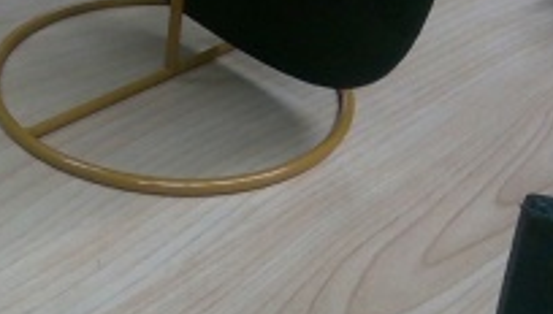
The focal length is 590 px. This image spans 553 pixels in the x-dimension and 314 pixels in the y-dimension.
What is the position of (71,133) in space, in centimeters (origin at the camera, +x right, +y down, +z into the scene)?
(-7.9, -0.9, 21.9)

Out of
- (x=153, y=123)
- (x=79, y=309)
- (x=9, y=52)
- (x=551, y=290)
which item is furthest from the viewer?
(x=9, y=52)

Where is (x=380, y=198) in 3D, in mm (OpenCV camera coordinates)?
(36, 16, 222)

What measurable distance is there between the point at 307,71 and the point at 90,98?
8.9 centimetres

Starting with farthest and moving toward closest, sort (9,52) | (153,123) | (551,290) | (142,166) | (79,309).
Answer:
(9,52) → (153,123) → (142,166) → (79,309) → (551,290)

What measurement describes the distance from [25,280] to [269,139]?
0.369 ft

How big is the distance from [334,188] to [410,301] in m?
0.05

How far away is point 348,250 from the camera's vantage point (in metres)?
0.20

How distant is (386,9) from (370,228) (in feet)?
0.23

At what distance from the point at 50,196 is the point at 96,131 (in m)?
0.04

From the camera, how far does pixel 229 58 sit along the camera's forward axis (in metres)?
0.28

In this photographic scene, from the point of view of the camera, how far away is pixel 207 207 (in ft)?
0.66

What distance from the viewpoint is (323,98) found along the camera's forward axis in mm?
270

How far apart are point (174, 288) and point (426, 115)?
0.15 m

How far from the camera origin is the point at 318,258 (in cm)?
19.2

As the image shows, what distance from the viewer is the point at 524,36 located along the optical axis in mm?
358

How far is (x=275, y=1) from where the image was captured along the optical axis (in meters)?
0.22

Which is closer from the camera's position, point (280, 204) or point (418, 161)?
point (280, 204)

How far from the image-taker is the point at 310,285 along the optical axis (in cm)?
18.2

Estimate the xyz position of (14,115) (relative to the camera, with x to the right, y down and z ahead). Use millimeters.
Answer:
(-104, -17, 223)

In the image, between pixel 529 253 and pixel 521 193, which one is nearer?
pixel 529 253

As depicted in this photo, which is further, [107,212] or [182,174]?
[182,174]

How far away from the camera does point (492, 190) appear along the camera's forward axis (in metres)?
0.24
